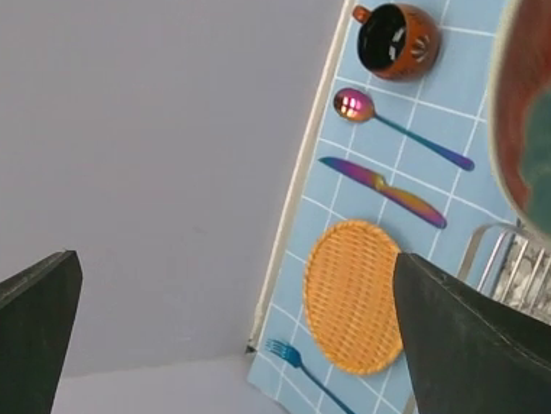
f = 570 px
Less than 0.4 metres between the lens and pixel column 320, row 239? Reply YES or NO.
NO.
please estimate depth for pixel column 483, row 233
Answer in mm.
559
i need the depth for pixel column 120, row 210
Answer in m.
0.686
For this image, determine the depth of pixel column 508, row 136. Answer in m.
0.249
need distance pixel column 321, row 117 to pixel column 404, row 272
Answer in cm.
64.3
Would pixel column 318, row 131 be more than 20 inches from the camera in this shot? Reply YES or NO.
YES.
